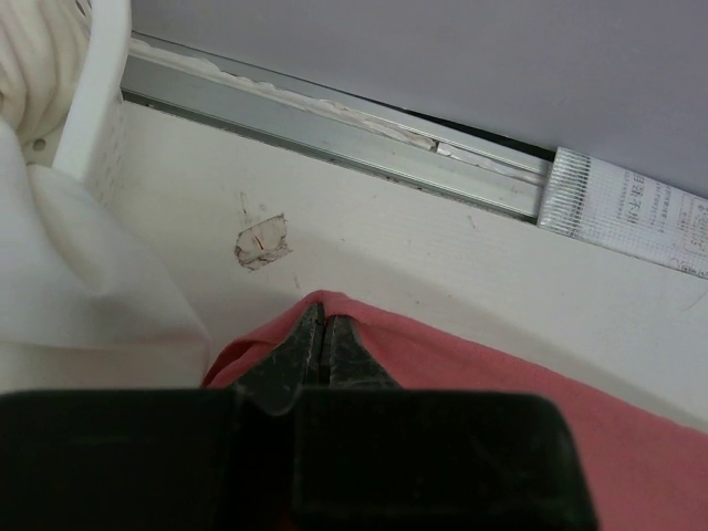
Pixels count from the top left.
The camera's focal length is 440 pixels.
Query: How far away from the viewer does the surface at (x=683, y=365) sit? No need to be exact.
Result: 25 cm
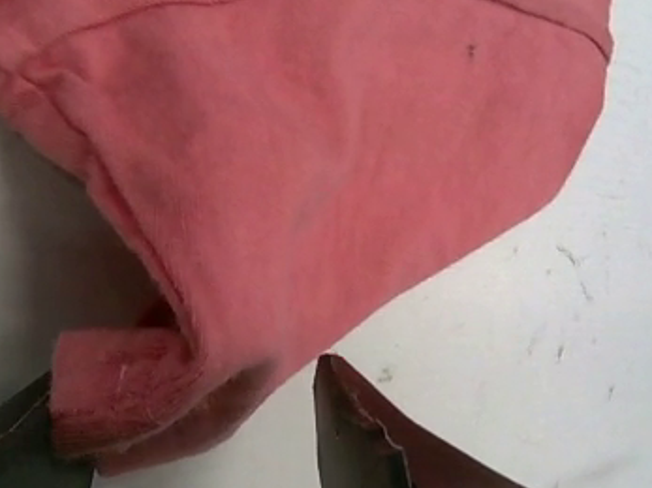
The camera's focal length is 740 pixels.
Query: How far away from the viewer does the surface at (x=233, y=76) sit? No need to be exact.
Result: 14 cm
